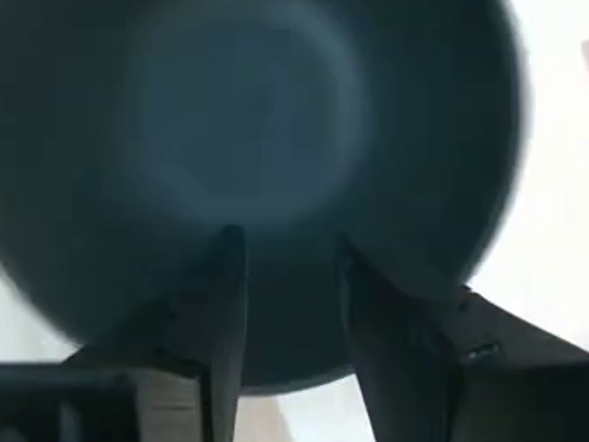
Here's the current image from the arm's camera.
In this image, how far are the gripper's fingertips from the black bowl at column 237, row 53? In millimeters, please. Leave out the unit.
113
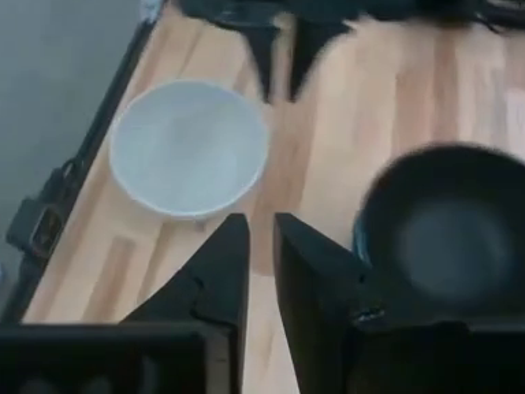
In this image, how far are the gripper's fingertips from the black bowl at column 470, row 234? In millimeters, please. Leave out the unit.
337
